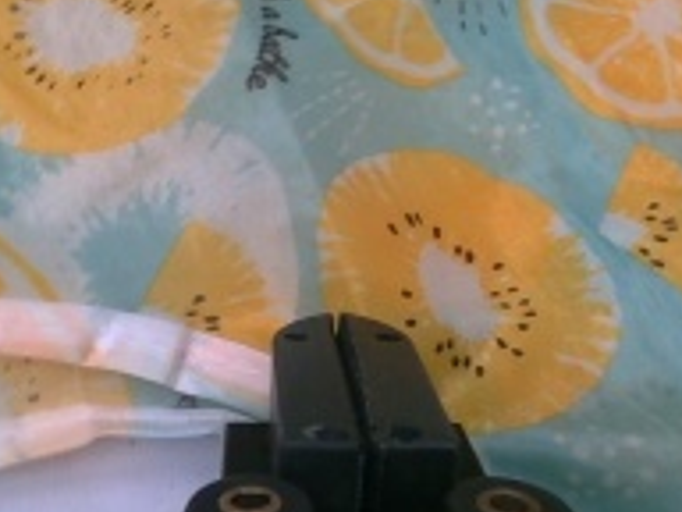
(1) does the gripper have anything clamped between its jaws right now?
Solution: no, the black jaws look closed with nothing clearly held between them.
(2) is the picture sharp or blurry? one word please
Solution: blurry
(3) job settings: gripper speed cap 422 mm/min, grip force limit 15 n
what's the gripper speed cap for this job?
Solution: 422 mm/min
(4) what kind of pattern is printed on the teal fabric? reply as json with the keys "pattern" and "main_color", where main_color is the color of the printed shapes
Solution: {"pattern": "fruit slices", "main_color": "yellow-orange"}
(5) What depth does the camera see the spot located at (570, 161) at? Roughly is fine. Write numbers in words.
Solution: Five inches.
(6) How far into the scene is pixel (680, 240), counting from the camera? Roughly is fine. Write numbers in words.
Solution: Five inches.
